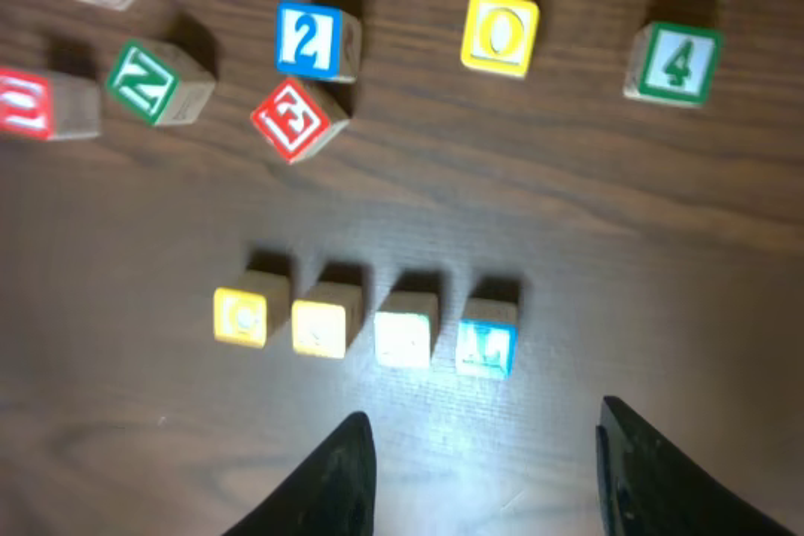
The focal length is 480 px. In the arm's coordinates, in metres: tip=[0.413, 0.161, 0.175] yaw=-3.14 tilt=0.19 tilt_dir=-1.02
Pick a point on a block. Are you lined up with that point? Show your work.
Block: pixel (503, 36)
Spot straight below the gripper: (505, 243)
Gap right in the picture ≈ -0.002 m
Gap up in the picture ≈ 0.099 m
Picture right, in the arm's axes = (cos(yaw), sin(yaw)) = (cos(-3.14), sin(-3.14)) = (-1.000, -0.002)
Picture up, in the arm's axes = (-sin(yaw), cos(yaw)) = (0.002, -1.000)
Move = gap right × picture right + gap up × picture up = -0.002 × (-1.000, -0.002) + 0.099 × (0.002, -1.000) = (0.002, -0.099) m
Target = tip + move = (0.413, 0.161) + (0.002, -0.099) = (0.415, 0.062) m
Distance to move = √(0.002² + (-0.099)²) = 0.099 m
Lined up (within 0.02 m)? 0.099 ≥ 0.02, so no
